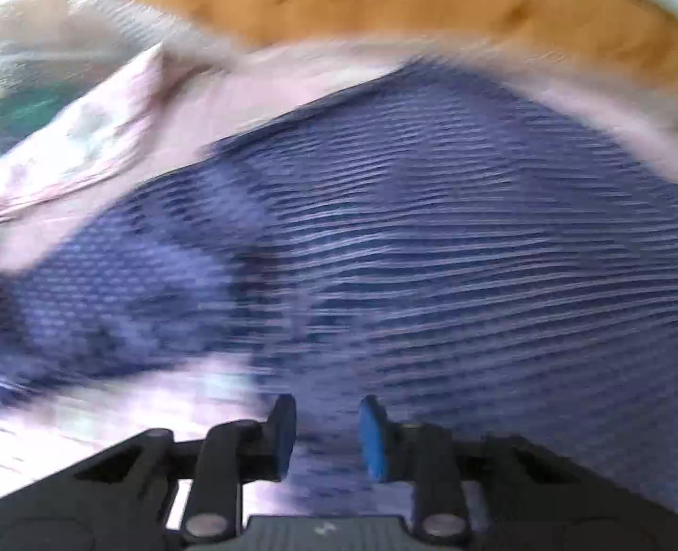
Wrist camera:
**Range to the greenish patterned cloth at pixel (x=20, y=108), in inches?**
14.4 inches

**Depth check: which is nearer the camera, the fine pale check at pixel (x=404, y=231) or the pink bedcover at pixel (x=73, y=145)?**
the fine pale check

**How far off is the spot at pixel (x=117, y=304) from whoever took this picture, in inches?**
8.4 inches

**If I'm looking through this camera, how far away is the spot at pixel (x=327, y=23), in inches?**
16.8 inches

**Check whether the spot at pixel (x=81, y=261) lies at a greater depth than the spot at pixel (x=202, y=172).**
no

